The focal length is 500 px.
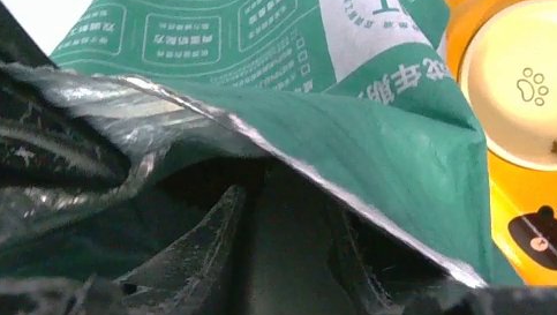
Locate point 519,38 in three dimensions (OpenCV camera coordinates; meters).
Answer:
(0.188, -0.092, 0.377)

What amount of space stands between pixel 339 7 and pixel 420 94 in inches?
1.96

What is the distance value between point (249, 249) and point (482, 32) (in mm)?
322

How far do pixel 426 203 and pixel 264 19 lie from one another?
0.110 metres

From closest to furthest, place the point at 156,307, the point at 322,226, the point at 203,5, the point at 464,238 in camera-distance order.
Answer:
1. the point at 156,307
2. the point at 464,238
3. the point at 322,226
4. the point at 203,5

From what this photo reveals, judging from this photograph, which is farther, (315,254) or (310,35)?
(310,35)

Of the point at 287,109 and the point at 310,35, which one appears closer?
the point at 287,109

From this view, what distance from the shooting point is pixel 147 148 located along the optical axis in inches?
4.99

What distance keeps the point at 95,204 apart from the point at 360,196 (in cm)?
7.4

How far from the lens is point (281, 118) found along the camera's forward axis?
94 mm

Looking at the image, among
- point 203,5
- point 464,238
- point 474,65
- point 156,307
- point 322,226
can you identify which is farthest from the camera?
point 474,65

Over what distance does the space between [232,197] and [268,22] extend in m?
0.077

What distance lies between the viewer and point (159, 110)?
0.381 feet

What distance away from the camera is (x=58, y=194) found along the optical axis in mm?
124

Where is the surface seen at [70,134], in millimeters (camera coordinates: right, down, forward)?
(-45, -5, 109)

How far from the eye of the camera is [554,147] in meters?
0.374

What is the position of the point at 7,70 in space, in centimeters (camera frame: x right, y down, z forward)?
(-5.2, -1.7, 9.5)

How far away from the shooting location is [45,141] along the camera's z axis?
104 millimetres

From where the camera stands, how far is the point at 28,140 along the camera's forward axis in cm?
10.1

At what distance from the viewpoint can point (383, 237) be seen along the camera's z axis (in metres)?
0.101

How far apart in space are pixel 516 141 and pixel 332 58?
280 mm

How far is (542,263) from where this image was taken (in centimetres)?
37.1
